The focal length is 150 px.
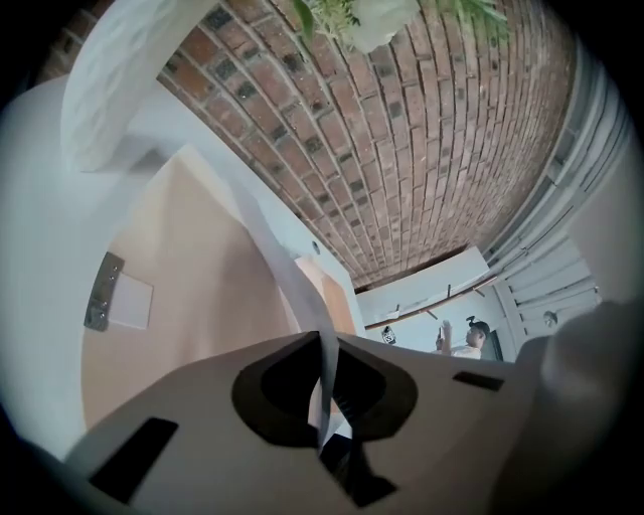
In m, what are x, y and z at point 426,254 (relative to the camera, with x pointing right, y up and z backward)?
(0.887, 0.024, -1.117)

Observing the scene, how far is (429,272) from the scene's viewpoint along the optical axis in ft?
3.95

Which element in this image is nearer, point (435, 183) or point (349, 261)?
point (435, 183)

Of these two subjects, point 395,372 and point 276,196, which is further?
point 276,196

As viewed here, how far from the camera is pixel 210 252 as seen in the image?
0.17m

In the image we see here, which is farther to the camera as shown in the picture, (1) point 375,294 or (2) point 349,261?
(1) point 375,294

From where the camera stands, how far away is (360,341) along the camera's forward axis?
3.40 inches

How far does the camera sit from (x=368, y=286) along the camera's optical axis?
1.46 m

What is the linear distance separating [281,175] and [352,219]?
1.109 ft

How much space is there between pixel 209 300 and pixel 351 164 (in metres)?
0.47

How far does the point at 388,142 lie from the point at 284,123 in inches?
11.33

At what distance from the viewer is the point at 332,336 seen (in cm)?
9.5

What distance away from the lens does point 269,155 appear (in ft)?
1.10

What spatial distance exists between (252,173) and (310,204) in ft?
0.71

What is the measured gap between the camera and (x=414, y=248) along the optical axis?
3.188 ft

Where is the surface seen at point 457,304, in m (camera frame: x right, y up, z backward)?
(1.752, -0.592, -1.501)

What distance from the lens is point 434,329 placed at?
4.590ft

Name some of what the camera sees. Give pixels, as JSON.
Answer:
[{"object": "sheet", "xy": [287, 278]}]
